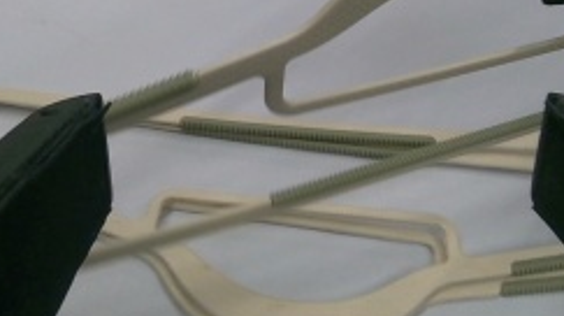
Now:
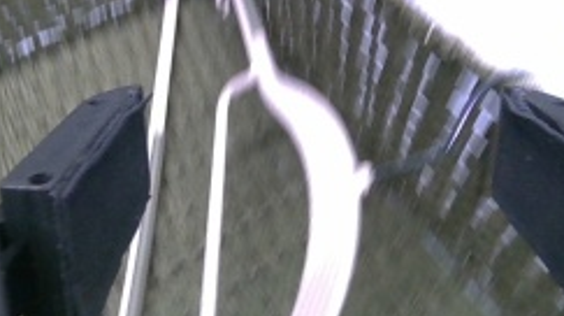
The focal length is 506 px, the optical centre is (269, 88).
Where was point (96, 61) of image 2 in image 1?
out of view
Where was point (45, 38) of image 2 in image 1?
out of view
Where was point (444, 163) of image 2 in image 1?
out of view
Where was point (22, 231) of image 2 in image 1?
on the gripper
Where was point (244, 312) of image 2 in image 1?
out of view
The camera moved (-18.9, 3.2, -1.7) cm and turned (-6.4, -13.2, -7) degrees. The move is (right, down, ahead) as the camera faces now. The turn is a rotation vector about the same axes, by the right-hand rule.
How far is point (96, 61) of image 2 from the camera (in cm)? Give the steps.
In image 1: out of view, so can't triangulate
Depth by eye ≈ 32.6 cm
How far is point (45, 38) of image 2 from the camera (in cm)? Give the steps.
In image 1: out of view, so can't triangulate
Depth by eye ≈ 33.2 cm
